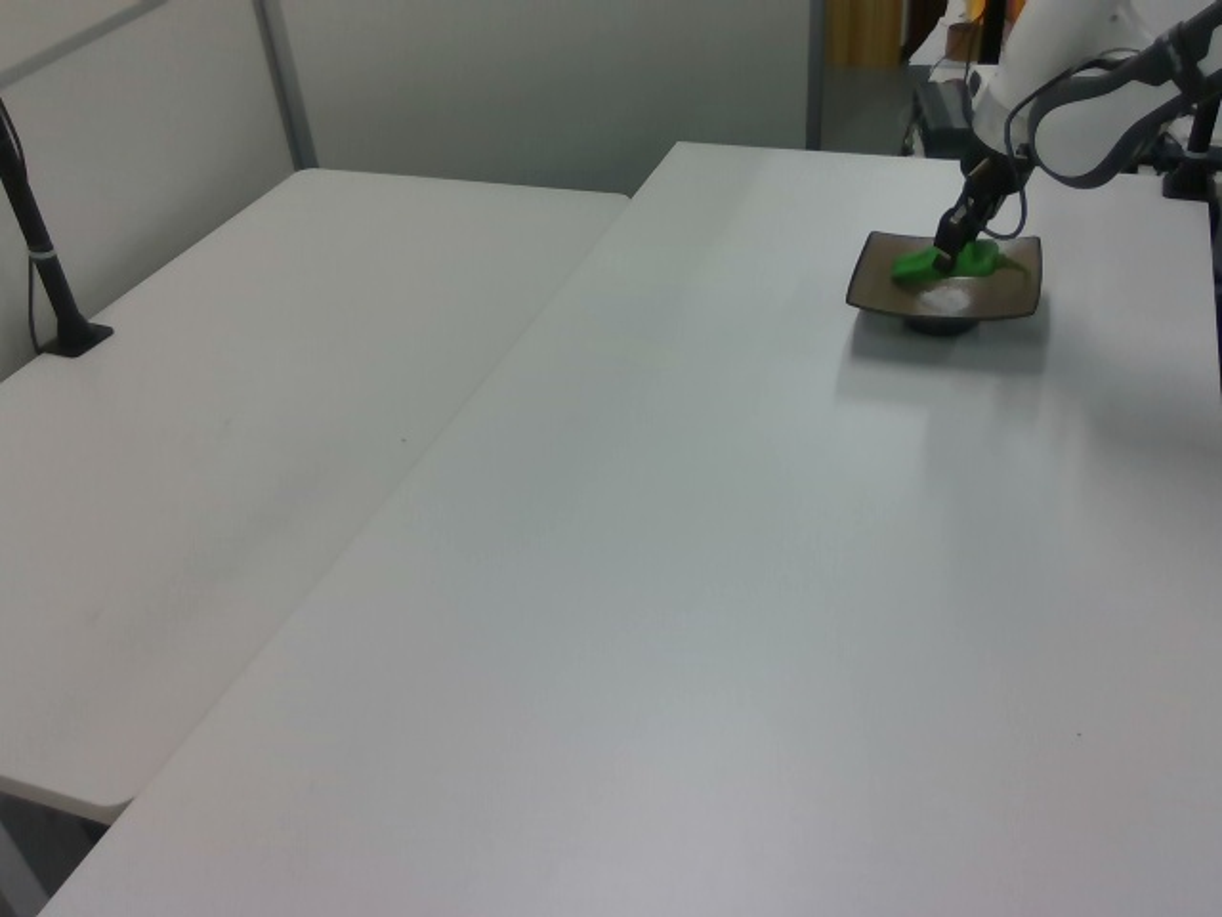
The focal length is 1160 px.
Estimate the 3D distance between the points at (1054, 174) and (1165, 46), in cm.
14.4
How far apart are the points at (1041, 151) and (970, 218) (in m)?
0.213
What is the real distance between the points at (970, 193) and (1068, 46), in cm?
19.6
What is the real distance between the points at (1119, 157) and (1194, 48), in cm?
11.0
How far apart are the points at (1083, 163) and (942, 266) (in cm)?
30.3
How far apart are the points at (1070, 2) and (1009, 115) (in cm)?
12.5
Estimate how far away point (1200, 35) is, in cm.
95.0
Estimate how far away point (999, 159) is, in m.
1.218
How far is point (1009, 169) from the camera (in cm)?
122.0
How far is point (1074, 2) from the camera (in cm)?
107.1
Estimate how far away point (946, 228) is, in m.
1.275
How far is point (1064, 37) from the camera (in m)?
1.091
